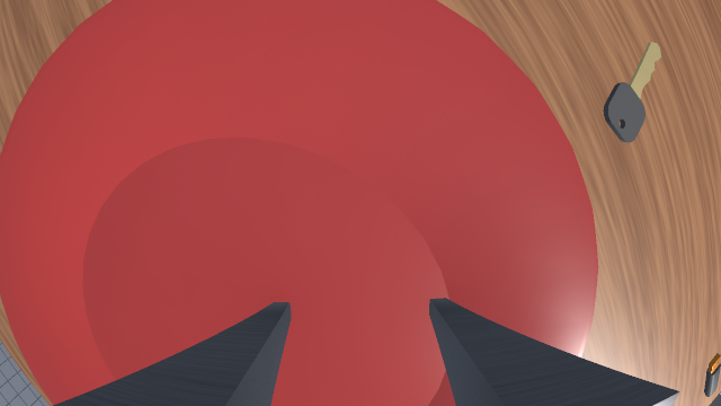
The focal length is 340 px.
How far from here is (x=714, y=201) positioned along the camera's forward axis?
0.116 m

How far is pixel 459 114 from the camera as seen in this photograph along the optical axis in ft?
0.301

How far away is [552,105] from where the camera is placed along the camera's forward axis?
104 millimetres

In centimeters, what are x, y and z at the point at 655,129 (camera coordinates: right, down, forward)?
(12.8, -3.2, 10.7)

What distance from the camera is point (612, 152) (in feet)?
0.355

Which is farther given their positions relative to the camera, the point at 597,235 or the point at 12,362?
the point at 12,362

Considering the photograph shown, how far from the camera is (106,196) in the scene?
0.323 ft

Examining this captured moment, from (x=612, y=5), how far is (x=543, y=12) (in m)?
0.040

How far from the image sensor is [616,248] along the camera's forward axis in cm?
11.6

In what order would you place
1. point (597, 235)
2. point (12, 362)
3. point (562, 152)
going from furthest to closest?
point (12, 362) > point (597, 235) > point (562, 152)

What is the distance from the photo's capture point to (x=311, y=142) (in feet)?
0.323

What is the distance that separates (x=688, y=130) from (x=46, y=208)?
282 millimetres

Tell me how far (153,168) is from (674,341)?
0.275 m

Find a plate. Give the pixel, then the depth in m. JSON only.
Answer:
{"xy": [286, 195], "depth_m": 0.102}

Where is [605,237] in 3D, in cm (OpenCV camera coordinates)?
(10.0, 1.4, 11.4)

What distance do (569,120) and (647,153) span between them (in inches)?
1.90

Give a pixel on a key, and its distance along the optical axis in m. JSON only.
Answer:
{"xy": [629, 98], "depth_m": 0.102}

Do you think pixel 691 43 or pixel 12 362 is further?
pixel 12 362

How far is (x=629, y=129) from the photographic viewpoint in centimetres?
10.4
